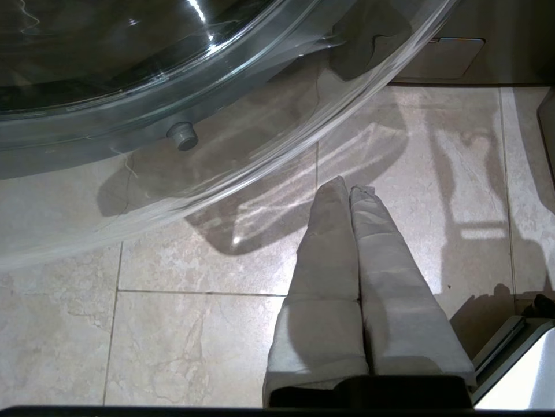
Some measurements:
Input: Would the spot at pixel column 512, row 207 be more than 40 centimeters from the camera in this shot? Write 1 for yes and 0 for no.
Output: 1
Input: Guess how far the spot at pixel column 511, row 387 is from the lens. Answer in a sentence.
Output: In this image, the depth of the spot at pixel column 511, row 387 is roughly 33.8 centimeters.
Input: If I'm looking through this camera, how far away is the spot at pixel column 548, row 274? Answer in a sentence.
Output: The estimated depth of the spot at pixel column 548, row 274 from the camera is 58.4 centimeters.
